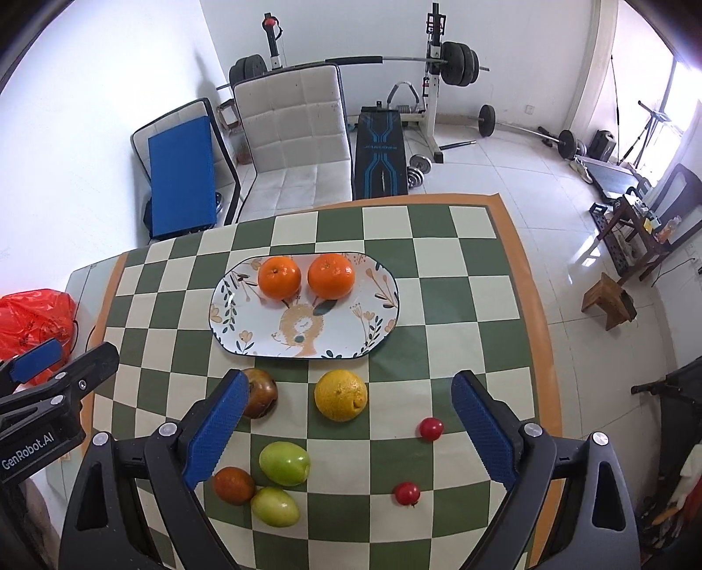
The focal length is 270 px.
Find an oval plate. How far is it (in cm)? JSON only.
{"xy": [373, 325], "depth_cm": 36.4}
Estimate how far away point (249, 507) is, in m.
0.271
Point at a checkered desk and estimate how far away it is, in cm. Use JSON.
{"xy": [474, 307], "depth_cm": 37.2}
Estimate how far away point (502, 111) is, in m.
1.659
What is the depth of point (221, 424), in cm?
8.5
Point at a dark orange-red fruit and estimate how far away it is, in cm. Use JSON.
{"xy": [234, 483], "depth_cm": 25.0}
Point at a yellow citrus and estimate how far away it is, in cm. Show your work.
Pixel: (341, 395)
Endpoints: (313, 395), (367, 395)
Size in the image = 367 − 313 = 54 px
Physical size ≈ 6.1 cm
Distance = focal length × physical size ÷ size in the image = 270 × 6.1 ÷ 54 = 30.5 cm
